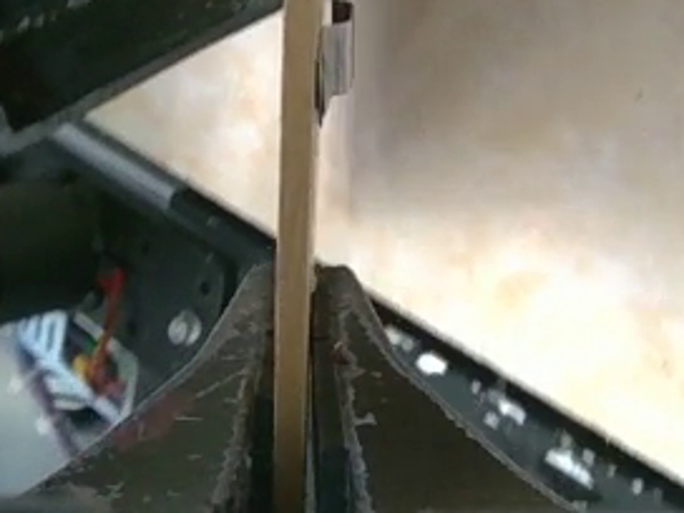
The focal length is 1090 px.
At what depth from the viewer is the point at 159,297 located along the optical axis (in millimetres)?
481

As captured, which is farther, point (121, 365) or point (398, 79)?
point (121, 365)

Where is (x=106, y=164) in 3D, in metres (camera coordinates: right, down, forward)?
(-0.108, -0.043, 0.497)

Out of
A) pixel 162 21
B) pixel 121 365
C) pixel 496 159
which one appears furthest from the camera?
pixel 121 365

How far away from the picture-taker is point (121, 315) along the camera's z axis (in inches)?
19.78

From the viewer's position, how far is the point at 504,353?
379 millimetres

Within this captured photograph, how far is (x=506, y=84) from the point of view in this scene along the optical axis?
1.157 feet

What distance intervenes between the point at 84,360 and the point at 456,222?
0.765 feet

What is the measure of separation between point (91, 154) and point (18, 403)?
15.7 cm

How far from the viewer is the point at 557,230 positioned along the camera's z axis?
1.161 feet

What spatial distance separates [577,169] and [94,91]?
0.529 feet

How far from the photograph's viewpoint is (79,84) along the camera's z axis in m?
0.25

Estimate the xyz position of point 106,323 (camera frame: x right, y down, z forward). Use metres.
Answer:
(-0.109, 0.030, 0.510)

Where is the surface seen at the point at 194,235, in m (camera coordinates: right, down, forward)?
(-0.063, -0.010, 0.467)

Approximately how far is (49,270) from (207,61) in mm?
115

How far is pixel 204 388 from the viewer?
100mm

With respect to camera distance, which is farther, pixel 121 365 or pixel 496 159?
pixel 121 365

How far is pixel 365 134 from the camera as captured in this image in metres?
0.40

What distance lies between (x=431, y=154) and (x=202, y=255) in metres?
0.12

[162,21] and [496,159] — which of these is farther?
[496,159]

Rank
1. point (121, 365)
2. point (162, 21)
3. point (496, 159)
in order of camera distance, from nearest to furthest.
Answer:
point (162, 21), point (496, 159), point (121, 365)

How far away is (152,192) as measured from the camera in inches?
19.04

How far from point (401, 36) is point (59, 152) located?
209 millimetres
